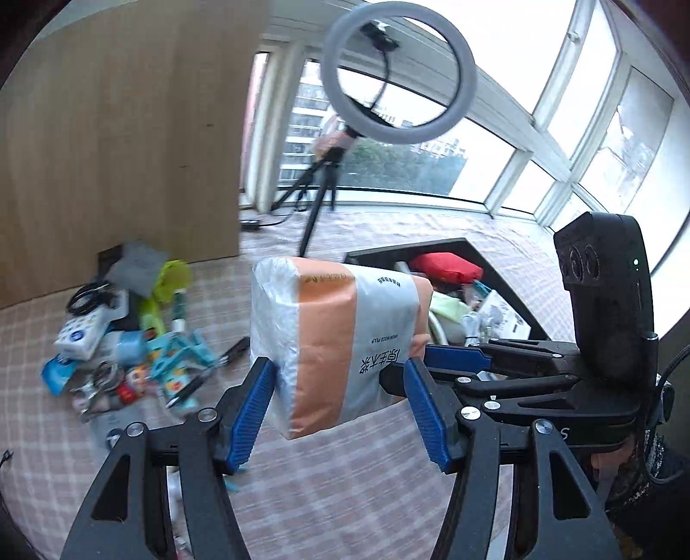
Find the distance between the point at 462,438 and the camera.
65 mm
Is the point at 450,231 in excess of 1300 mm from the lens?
no
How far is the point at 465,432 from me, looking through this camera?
66 mm
